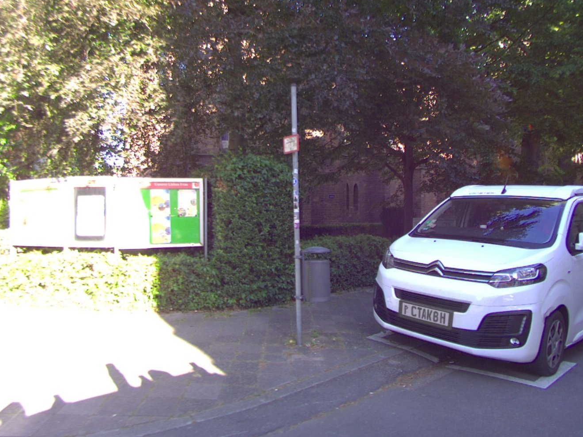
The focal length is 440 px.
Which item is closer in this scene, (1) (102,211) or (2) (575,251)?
(2) (575,251)

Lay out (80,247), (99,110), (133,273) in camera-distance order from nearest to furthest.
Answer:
(99,110)
(133,273)
(80,247)

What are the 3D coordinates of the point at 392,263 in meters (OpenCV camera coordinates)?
(1.18, 0.52, 5.32)

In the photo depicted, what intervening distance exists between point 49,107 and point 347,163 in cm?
1254

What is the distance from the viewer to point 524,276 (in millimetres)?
4361

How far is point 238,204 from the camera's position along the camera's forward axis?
6525mm

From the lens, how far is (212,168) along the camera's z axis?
7.23 m

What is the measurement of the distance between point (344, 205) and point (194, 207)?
66.3 ft

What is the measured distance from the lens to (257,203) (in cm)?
675

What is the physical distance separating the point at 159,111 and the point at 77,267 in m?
2.62

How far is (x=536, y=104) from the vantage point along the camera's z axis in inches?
590

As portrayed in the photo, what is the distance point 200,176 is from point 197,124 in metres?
9.46

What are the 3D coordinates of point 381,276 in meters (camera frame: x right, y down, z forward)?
(1.06, 0.66, 5.32)

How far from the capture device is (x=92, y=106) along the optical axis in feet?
18.7

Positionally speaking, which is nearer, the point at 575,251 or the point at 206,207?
the point at 575,251

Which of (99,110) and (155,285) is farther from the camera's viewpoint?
(155,285)

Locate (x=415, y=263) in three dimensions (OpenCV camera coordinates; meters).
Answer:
(1.38, 0.49, 5.02)

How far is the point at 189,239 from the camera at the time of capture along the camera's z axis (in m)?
6.93

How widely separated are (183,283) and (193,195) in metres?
1.41

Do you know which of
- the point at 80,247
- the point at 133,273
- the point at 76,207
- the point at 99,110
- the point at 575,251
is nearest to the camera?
the point at 575,251

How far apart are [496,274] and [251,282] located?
3521 mm

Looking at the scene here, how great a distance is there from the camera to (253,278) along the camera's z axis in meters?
6.88

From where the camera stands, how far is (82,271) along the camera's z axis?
6339mm
